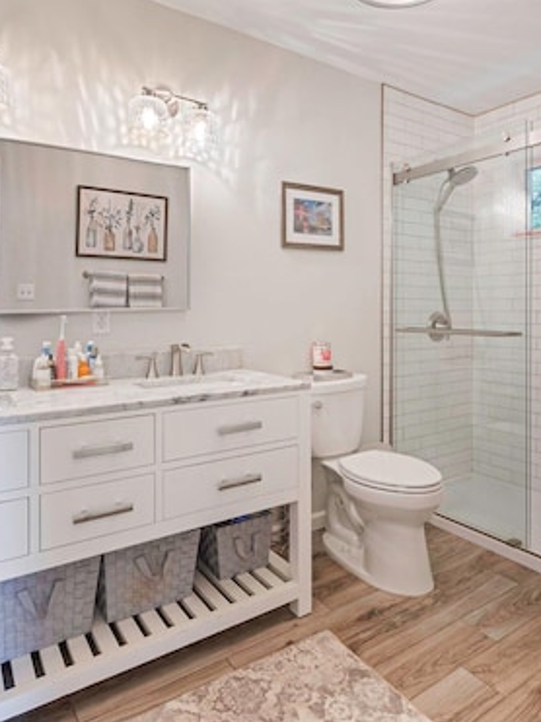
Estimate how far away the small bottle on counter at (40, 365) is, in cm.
179.8
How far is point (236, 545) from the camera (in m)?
2.05
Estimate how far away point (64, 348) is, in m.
1.87
